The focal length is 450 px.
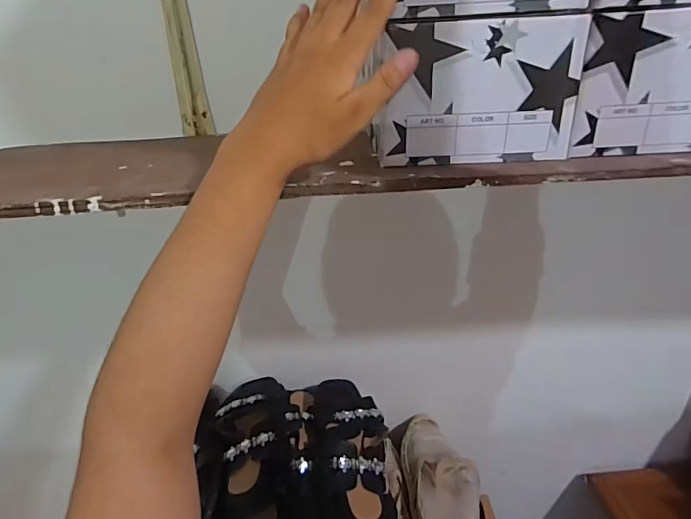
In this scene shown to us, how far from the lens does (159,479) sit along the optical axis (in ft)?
0.868

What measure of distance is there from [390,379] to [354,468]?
22.0 centimetres

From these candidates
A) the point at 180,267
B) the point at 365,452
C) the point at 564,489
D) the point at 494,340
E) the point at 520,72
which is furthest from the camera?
the point at 564,489

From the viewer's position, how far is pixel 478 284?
751mm

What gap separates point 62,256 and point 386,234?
49.0cm

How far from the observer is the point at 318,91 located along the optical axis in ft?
0.946

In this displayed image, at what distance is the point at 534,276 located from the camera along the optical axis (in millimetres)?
749

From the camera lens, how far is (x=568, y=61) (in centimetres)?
33.5

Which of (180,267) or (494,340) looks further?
(494,340)

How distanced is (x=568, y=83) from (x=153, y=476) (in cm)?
38.9

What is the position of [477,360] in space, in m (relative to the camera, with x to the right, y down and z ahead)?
(0.244, 0.190, 0.841)

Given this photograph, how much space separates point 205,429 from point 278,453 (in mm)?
134

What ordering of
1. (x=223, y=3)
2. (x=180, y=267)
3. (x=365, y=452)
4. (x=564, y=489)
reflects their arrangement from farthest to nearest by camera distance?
(x=564, y=489)
(x=365, y=452)
(x=223, y=3)
(x=180, y=267)

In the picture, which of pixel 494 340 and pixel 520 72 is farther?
pixel 494 340

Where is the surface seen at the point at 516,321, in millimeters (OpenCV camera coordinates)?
(292, 109, 780)

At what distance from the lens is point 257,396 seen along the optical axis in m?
0.704

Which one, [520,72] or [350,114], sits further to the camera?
[520,72]

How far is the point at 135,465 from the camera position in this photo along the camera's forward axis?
0.259m

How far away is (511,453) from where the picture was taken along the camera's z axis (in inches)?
36.52

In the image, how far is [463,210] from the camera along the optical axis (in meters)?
0.697

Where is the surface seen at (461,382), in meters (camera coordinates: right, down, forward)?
(0.232, 0.248, 0.903)

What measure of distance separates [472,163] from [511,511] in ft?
2.862

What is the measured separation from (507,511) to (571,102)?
0.898m
